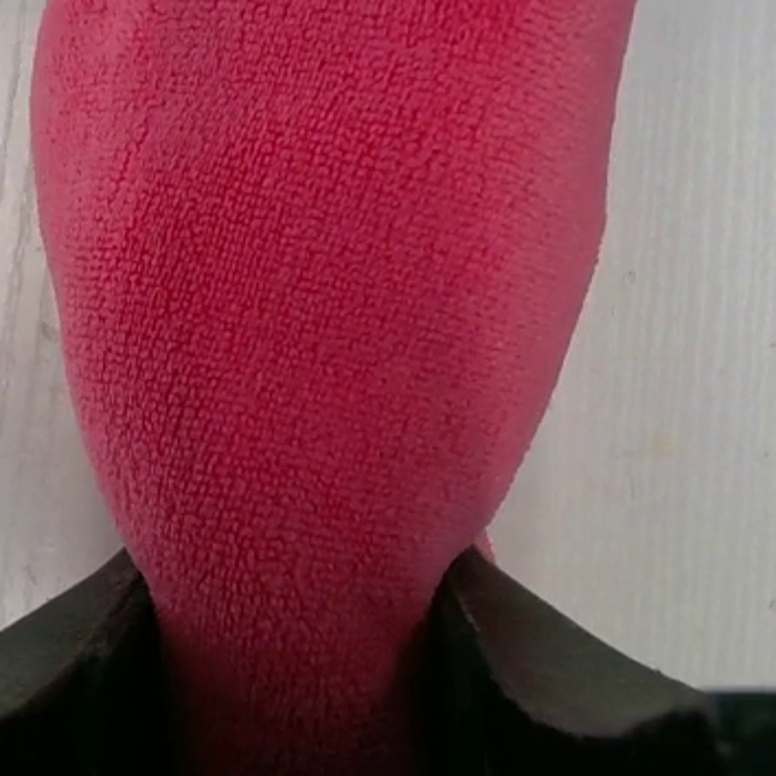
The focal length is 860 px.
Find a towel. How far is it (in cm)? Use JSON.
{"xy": [332, 53], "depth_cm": 9.6}
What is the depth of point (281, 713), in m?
0.099
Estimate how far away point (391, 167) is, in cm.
9.5
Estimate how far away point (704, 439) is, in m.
0.184
